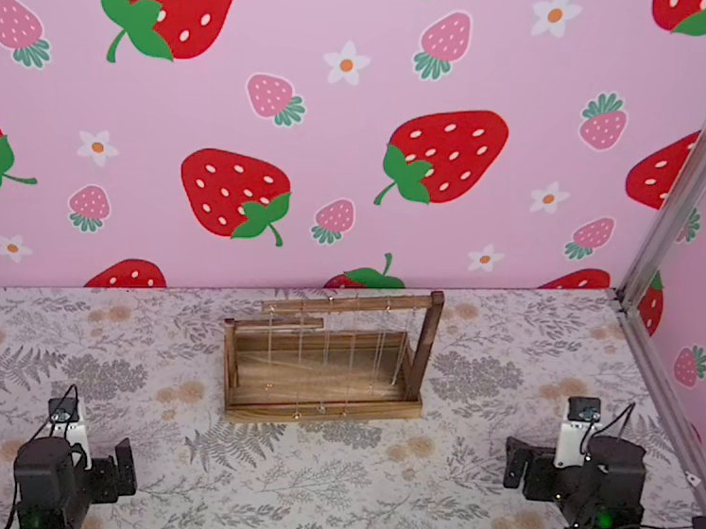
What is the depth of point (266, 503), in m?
0.980
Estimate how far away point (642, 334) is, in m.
1.245
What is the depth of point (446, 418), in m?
1.074
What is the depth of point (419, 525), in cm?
95.8
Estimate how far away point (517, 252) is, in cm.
121.8
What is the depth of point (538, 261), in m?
1.233
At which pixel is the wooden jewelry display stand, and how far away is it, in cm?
(305, 359), 115.4 cm
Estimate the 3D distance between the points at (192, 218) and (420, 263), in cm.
41.3
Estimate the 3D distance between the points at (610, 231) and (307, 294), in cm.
52.8
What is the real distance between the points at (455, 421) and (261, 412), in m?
0.302
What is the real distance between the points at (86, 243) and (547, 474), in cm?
81.7
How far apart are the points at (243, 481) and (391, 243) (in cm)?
49.4
